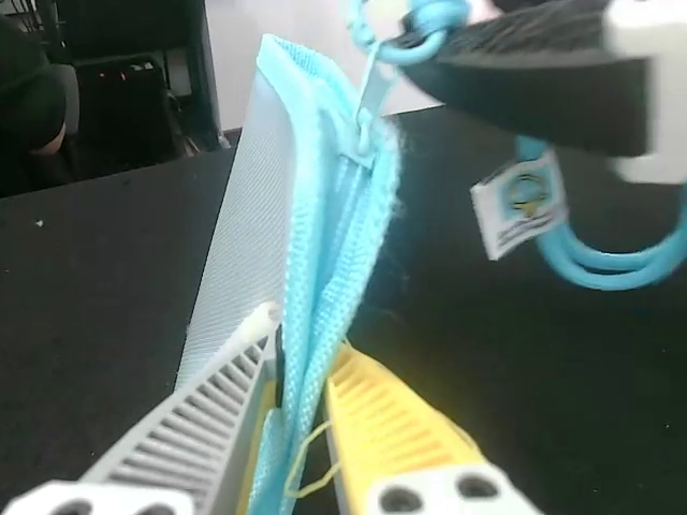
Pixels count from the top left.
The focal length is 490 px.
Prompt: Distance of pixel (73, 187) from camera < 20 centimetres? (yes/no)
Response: No.

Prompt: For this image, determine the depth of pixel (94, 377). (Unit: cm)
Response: Looks like 31.3 centimetres.

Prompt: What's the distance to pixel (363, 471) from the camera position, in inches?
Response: Depth: 3.3 inches.

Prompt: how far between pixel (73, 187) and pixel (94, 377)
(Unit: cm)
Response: ~24.0 centimetres

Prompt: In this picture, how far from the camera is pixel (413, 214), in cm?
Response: About 45.1 centimetres.

